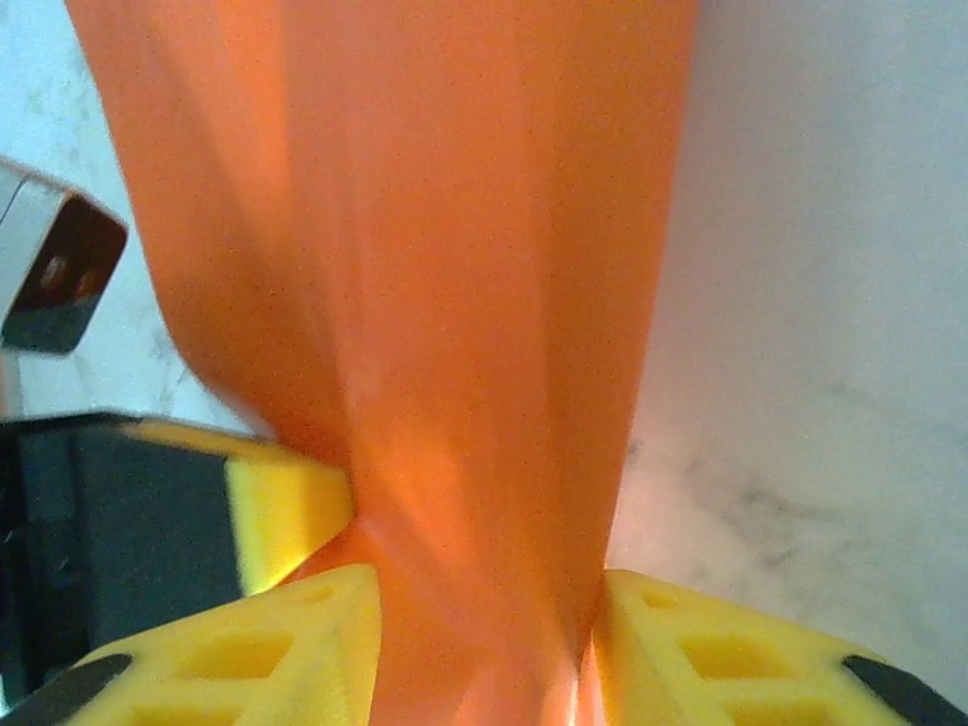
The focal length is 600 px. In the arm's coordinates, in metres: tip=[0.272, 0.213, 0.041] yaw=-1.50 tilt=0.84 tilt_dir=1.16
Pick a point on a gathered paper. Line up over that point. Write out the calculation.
Gathered paper: at (456, 303)
Spot straight below the gripper: (584, 552)
Offset right in the picture ≈ -0.031 m
Offset up in the picture ≈ 0.047 m
Picture right, in the arm's axes = (cos(yaw), sin(yaw)) = (cos(-1.50), sin(-1.50)) = (0.071, -0.997)
Picture up, in the arm's axes = (-sin(yaw), cos(yaw)) = (0.997, 0.071)
Move = offset right × picture right + offset up × picture up = -0.031 × (0.071, -0.997) + 0.047 × (0.997, 0.071) = (0.045, 0.034) m
Goal = tip + move = (0.272, 0.213) + (0.045, 0.034) = (0.317, 0.247) m
Length of the move = √(0.045² + 0.034²) = 0.056 m
Lined up already (within 0.02 m)? 0.056 ≥ 0.02, so no
